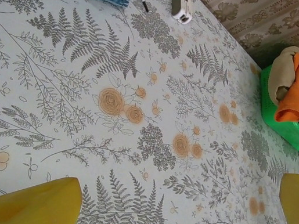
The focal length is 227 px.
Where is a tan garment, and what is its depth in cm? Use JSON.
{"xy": [286, 68], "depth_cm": 59.4}
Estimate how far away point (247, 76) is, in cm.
66.8
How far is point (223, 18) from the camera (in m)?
0.644
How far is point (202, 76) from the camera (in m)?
0.497
